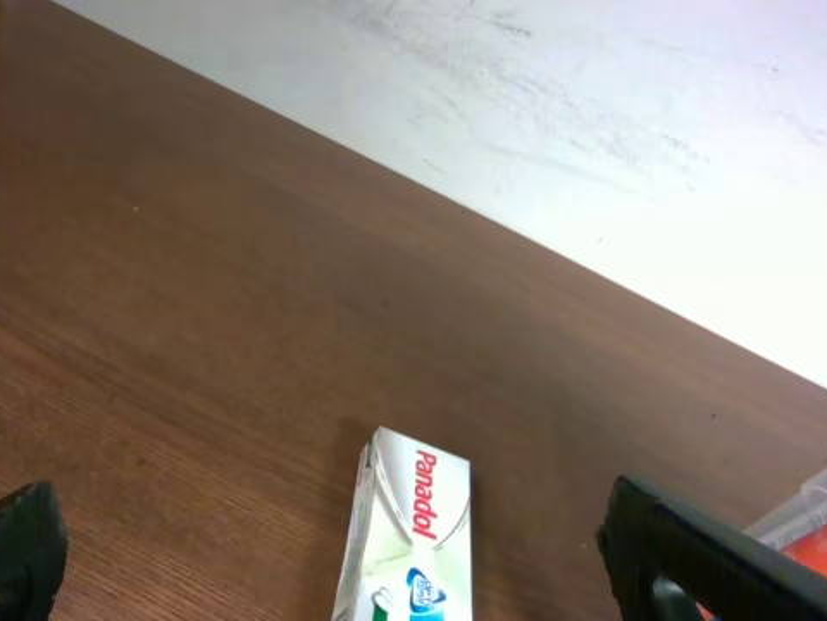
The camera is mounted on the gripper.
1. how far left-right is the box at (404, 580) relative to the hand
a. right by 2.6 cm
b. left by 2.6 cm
a
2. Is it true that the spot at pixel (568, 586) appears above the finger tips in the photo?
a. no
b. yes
a
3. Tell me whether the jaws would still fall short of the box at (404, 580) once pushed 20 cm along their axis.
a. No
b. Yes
a
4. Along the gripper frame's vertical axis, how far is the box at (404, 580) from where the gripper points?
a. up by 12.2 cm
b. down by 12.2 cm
b
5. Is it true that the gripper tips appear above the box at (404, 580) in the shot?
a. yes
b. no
a
